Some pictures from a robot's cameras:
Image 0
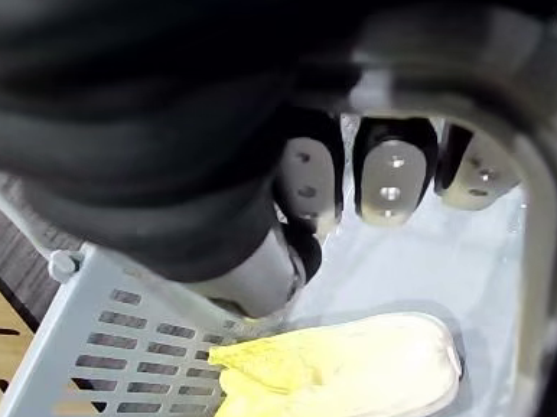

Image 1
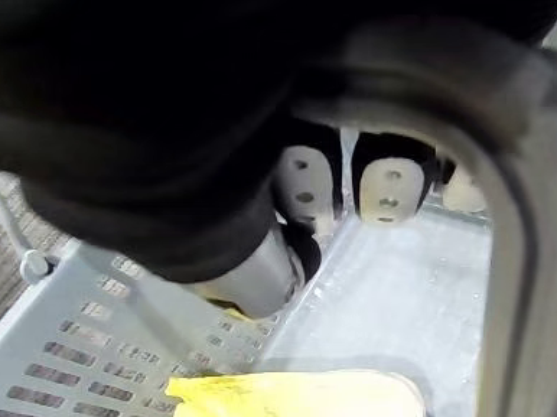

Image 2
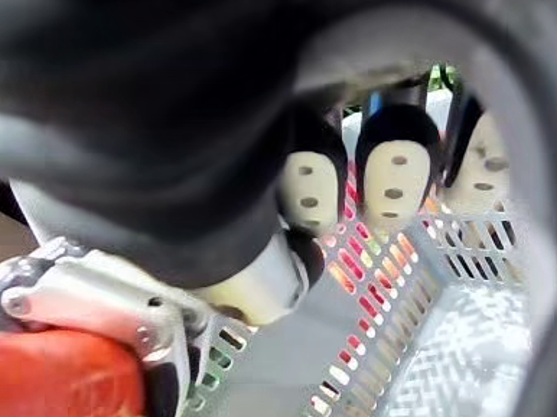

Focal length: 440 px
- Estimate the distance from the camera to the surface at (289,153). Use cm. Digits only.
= 8.4
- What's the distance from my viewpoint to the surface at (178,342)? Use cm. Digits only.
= 17.2
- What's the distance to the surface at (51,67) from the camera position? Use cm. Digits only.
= 5.6
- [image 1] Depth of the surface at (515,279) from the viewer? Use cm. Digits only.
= 6.4
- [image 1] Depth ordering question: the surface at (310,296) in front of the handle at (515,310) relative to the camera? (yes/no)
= No.
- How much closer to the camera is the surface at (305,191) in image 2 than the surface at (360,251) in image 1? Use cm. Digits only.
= 28.0
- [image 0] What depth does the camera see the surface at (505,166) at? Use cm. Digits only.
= 8.6
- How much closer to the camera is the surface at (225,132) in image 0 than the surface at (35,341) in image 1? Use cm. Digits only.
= 21.0
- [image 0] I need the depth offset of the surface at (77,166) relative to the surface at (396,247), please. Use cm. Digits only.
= -27.8
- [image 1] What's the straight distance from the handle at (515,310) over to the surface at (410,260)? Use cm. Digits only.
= 29.8
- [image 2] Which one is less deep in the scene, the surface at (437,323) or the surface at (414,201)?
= surface at (414,201)
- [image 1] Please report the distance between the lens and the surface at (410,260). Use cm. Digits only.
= 35.2
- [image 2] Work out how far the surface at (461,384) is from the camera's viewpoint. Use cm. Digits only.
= 31.4
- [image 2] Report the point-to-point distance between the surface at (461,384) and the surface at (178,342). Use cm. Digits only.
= 24.1
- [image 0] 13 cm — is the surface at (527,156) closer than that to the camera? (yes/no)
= Yes.
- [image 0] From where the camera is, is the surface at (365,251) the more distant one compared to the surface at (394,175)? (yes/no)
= Yes.
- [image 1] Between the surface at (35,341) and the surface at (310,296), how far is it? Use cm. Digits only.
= 20.1
